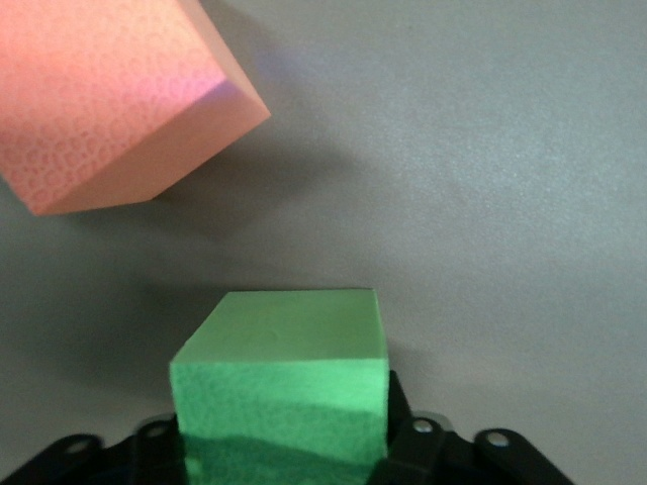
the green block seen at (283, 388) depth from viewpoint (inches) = 3.9
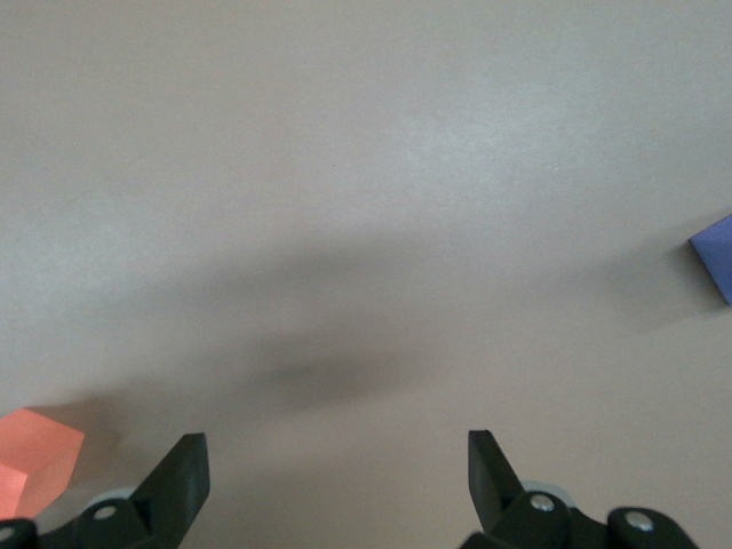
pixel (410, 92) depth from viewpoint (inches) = 12.8
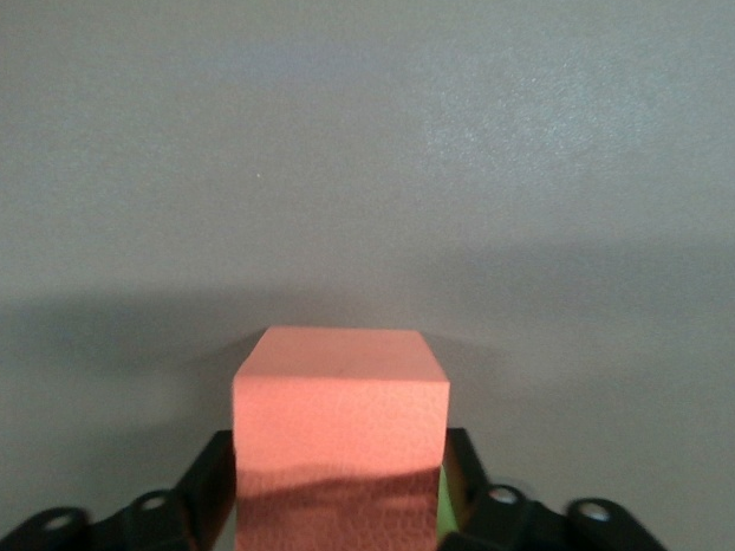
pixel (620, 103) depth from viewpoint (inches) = 7.0
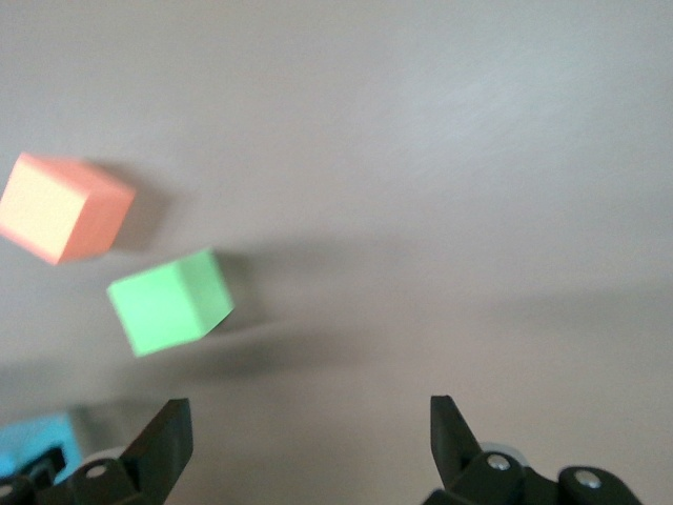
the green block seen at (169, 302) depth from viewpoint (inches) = 11.9
